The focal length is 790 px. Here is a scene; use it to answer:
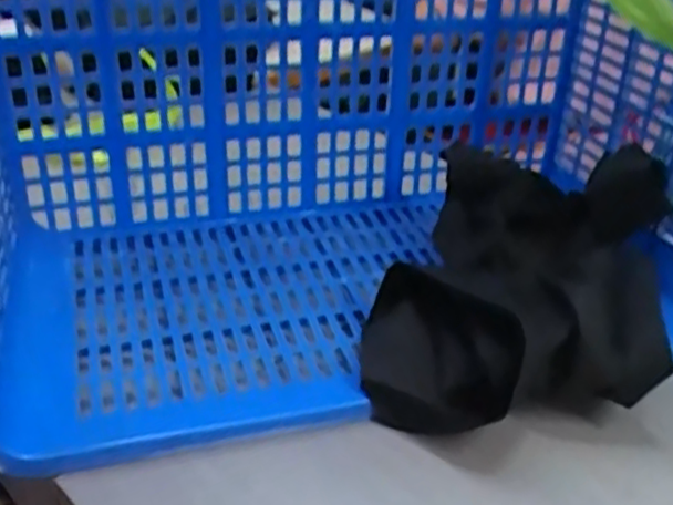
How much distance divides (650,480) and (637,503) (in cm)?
2.6

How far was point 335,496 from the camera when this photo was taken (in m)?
0.51

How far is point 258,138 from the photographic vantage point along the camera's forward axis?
76.8 centimetres

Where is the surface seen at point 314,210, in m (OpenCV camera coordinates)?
(-0.022, -0.043, 0.811)

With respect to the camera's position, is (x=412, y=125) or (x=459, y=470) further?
(x=412, y=125)

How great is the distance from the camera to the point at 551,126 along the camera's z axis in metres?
0.85

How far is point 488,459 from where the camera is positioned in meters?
0.55

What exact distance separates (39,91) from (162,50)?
0.11m

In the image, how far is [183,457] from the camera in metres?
0.54

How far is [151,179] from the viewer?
0.75m

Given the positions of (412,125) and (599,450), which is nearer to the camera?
(599,450)

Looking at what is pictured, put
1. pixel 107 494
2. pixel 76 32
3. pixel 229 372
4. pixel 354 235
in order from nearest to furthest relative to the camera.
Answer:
pixel 107 494, pixel 229 372, pixel 76 32, pixel 354 235

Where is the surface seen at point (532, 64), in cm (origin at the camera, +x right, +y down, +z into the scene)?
(20.3, -19.4, 81.7)

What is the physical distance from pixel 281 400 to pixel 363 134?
13.01 inches

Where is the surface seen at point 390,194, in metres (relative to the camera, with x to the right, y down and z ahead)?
(0.057, -0.062, 0.837)

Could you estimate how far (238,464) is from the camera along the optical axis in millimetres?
537

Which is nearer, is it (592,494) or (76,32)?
(592,494)

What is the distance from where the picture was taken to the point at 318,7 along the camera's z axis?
735 mm

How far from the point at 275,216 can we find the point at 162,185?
11.7cm

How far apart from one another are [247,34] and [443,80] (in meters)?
0.20

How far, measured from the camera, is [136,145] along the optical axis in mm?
747

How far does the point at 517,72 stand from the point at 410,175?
0.15 metres

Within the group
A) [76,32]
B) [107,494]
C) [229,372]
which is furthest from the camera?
[76,32]
